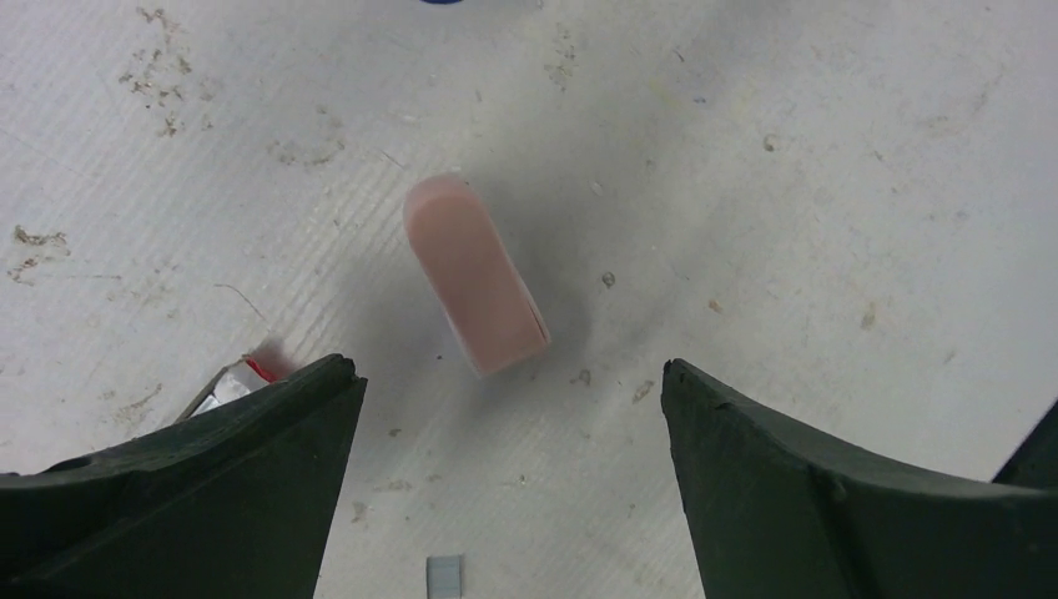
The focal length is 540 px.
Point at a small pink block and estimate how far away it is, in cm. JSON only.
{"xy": [474, 275], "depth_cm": 14.7}
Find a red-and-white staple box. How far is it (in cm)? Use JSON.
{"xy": [243, 378], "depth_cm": 16.7}
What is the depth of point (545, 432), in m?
0.202
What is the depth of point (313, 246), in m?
0.181
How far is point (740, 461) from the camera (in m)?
0.092
